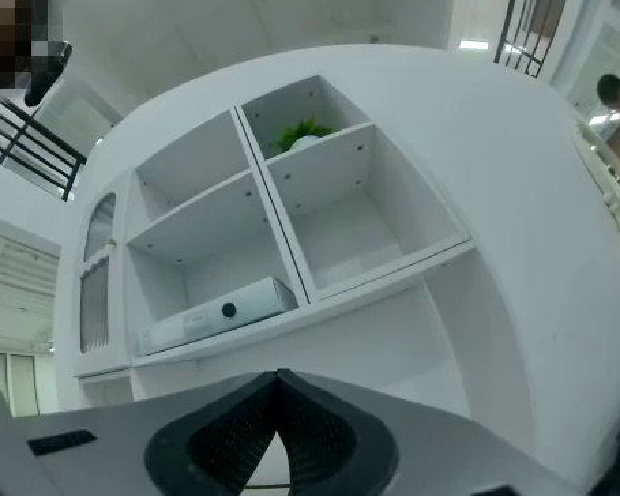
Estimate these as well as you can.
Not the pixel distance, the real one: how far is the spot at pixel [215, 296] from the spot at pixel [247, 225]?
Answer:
~24 cm.
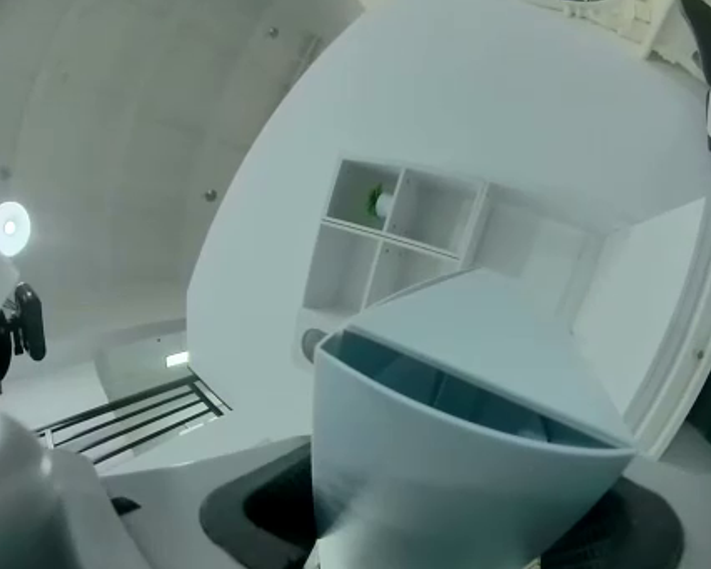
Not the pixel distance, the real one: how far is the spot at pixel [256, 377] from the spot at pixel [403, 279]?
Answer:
~139 cm.
